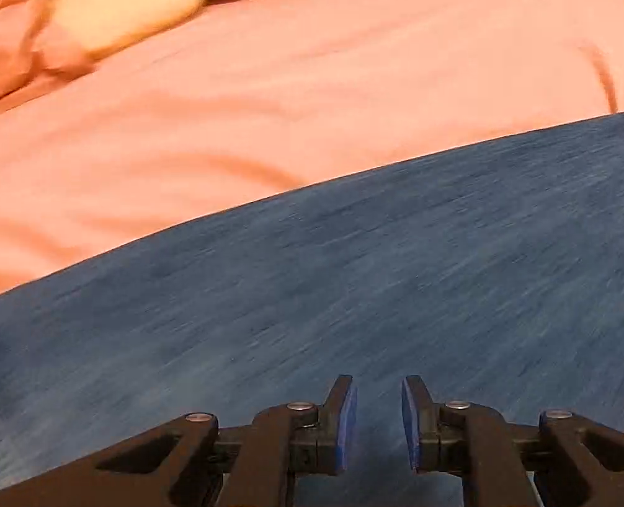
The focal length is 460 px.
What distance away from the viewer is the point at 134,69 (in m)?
0.470

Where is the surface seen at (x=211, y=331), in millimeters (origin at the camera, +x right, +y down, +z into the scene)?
(-56, 42, 249)

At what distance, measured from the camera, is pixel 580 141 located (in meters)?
0.319

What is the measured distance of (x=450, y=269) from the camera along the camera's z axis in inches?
10.21

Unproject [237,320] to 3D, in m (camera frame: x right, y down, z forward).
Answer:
(-0.042, 0.036, 0.253)

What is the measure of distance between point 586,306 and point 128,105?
1.416 feet

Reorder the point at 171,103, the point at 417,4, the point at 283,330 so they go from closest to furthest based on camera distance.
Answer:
the point at 283,330 → the point at 171,103 → the point at 417,4

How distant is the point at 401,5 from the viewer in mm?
508

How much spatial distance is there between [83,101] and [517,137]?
17.14 inches

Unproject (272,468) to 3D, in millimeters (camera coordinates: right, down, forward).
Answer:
(-8, 37, 74)

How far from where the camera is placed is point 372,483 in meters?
0.182

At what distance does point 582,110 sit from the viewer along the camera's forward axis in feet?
1.196

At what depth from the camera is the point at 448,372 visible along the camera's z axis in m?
0.218

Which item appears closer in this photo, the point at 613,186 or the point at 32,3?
the point at 613,186

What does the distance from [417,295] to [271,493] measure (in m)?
0.197

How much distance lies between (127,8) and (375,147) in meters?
0.424

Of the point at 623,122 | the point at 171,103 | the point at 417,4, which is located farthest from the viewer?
the point at 417,4

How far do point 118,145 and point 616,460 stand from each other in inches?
16.24

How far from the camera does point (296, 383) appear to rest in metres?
0.224

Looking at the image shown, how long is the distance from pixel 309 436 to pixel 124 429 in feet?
0.532

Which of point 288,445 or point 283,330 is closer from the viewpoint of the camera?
point 288,445

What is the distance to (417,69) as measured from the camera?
411 mm

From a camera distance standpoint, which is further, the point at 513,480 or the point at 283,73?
the point at 283,73
